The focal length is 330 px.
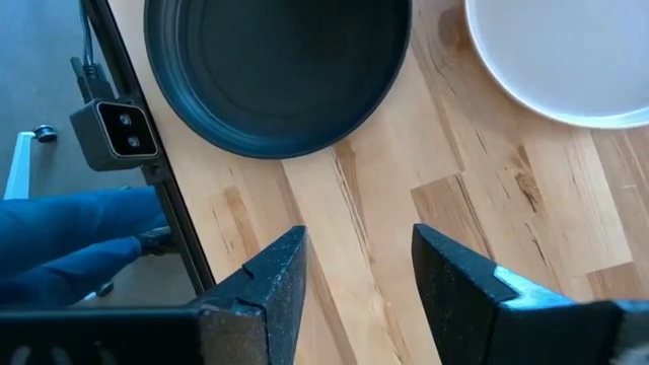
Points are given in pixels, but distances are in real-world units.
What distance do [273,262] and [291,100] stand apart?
0.198m

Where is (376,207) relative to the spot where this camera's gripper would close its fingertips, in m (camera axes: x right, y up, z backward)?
(0.026, -0.001, -0.150)

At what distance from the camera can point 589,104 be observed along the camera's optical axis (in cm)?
22.8

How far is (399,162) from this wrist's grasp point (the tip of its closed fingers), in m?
0.154

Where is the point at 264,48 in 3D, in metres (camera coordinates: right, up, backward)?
(-0.052, 0.106, -0.257)

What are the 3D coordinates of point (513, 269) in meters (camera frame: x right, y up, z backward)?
(0.139, -0.066, -0.248)

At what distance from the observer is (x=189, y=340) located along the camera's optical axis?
36 mm

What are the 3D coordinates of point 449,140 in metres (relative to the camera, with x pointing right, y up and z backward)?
(0.089, 0.032, -0.246)

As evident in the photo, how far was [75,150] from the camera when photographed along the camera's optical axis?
119.5cm

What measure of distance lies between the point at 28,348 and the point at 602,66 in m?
0.308

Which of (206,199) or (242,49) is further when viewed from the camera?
(206,199)

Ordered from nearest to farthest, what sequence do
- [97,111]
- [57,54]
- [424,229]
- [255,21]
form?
[424,229] → [97,111] → [255,21] → [57,54]

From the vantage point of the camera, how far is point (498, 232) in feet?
0.811

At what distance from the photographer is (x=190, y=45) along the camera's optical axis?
0.855ft

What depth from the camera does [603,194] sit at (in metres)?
0.234

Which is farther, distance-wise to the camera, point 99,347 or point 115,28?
point 115,28

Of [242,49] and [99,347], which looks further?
[242,49]

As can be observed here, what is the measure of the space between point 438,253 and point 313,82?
7.79 inches

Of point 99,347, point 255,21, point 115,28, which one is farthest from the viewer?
point 115,28

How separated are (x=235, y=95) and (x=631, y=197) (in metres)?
0.302

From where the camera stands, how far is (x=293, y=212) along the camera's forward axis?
0.884 ft

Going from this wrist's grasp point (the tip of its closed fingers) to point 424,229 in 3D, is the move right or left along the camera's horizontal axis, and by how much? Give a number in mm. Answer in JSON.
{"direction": "right", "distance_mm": 19}

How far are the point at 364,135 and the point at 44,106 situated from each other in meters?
1.458

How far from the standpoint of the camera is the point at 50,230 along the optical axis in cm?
69.6

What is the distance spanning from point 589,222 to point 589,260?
28mm

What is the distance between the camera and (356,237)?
0.264 metres

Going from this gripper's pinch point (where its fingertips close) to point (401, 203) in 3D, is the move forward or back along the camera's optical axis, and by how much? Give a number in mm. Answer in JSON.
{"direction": "forward", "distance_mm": 147}
